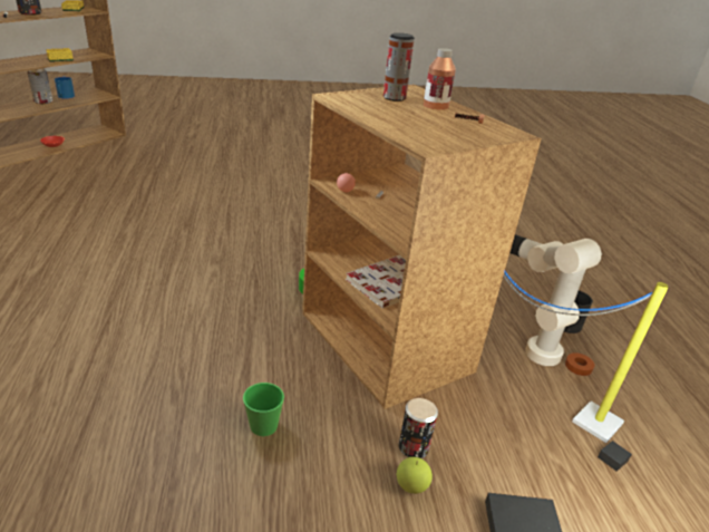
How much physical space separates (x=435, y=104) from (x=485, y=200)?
0.849 ft

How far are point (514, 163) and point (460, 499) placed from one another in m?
0.672

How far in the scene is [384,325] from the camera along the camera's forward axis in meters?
1.240

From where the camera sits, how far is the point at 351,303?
64.72 inches

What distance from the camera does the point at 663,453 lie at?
128.1cm

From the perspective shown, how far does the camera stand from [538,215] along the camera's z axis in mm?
2281

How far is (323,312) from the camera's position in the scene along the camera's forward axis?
1595mm

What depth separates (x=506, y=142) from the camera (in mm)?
1096

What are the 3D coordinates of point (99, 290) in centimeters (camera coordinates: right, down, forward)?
(-74.2, 7.1, 160.5)

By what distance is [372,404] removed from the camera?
1322mm

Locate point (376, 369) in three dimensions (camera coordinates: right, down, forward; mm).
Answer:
(54, 261, 1412)

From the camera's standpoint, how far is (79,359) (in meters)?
1.355

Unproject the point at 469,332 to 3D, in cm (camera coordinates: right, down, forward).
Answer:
(27.2, 15.9, 134.4)

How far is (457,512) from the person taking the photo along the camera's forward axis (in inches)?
43.21

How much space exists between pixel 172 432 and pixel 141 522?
0.712 feet
